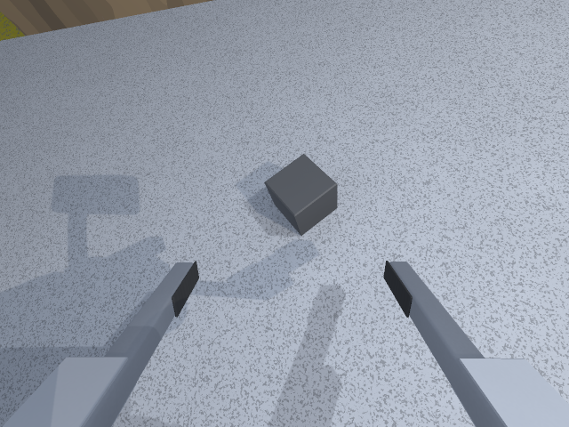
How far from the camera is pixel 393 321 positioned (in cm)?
17.9

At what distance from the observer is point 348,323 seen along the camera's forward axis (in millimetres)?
183

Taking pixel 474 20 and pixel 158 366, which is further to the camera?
pixel 474 20

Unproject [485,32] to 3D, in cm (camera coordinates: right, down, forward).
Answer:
(22.4, -20.1, 28.5)

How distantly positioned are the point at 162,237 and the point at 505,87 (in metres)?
0.36

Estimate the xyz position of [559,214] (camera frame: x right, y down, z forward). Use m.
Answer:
(0.203, 0.001, 0.189)

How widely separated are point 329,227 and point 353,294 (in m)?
0.06

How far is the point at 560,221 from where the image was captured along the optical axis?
0.19 metres

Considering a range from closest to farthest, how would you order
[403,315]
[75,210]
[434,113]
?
[403,315] → [434,113] → [75,210]

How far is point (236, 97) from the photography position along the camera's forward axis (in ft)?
1.03

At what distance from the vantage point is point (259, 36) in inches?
14.40

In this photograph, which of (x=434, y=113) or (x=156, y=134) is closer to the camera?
(x=434, y=113)

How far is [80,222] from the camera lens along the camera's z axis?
273 millimetres

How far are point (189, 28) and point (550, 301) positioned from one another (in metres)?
0.54

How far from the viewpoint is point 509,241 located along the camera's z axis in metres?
0.19

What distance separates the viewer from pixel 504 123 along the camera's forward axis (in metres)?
0.23

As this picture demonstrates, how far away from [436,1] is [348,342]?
16.36 inches
